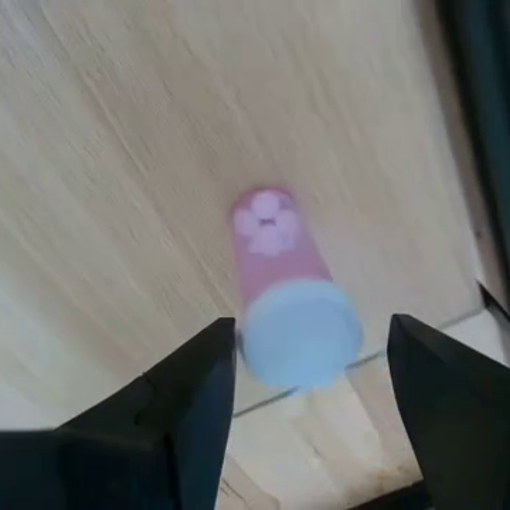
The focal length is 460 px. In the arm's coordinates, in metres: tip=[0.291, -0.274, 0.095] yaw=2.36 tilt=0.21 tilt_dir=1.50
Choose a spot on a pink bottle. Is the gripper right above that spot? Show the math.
Pink bottle: pixel (286, 289)
Where the gripper would land: (312, 335)
Gap right in the picture ~ -0.008 m
Gap up in the picture ~ 0.015 m
Picture right, in the arm's axes = (cos(yaw), sin(yaw)) = (cos(2.36), sin(2.36)) = (-0.710, 0.704)
Picture up, in the arm's axes = (-sin(yaw), cos(yaw)) = (-0.704, -0.710)
Move = gap right * picture right + gap up * picture up = -0.008 * (-0.710, 0.704) + 0.015 * (-0.704, -0.710) = (-0.005, -0.016) m
New position = tip + move = (0.291, -0.274) + (-0.005, -0.016) = (0.286, -0.290) m
Length of the move = sqrt((-0.005)**2 + (-0.016)**2) = 0.017 m
Lined up (within 0.02 m)? 0.017 < 0.02, so yes
